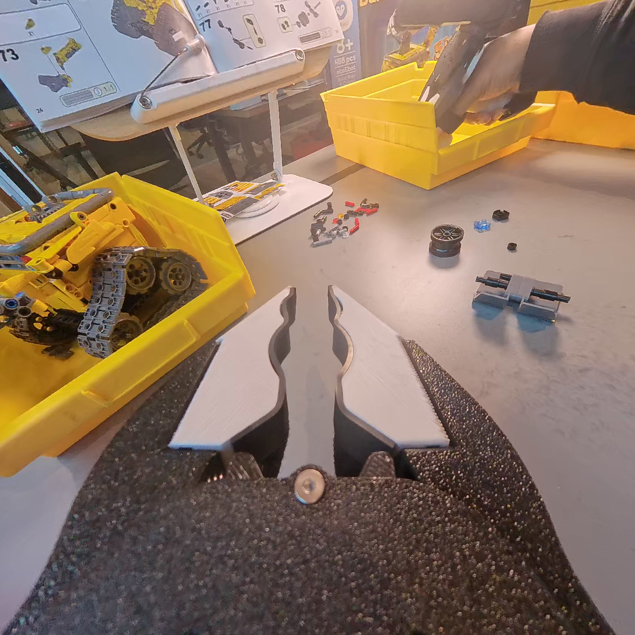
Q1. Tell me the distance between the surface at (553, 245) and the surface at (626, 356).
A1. 12.6 centimetres.

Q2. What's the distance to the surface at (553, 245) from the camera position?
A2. 25.5 centimetres.

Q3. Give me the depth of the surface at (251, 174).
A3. 222.8 centimetres.

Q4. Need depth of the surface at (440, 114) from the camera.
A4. 33.9 centimetres.

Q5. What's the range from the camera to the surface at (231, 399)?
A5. 7.5 centimetres.

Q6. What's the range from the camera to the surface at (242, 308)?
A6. 26.3 centimetres.

